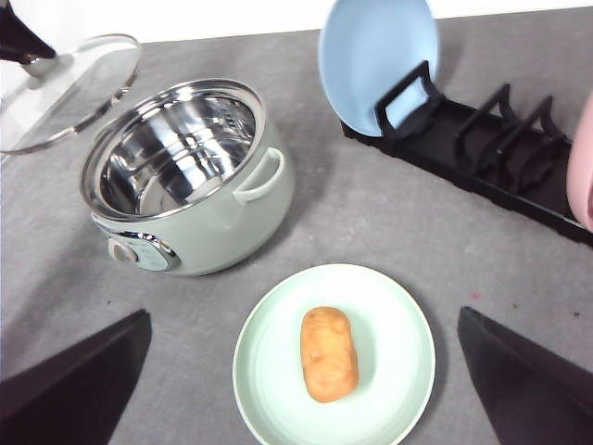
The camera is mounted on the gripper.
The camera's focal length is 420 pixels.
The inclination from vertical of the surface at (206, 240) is 4°.
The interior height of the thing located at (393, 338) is 1.9 cm.
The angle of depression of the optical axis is 49°.
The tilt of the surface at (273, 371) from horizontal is 4°.
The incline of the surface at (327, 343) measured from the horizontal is 6°.
